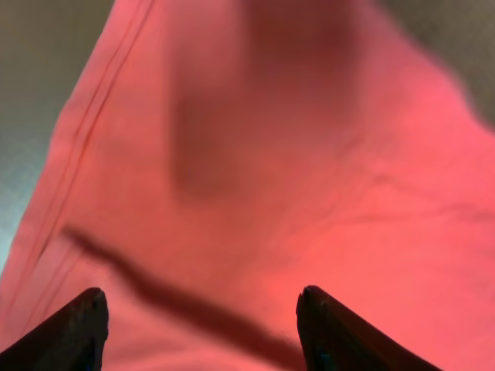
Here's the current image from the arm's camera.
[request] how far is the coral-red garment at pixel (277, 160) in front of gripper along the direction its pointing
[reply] 5.0 inches.
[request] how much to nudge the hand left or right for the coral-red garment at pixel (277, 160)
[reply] Right by 1.9 inches.
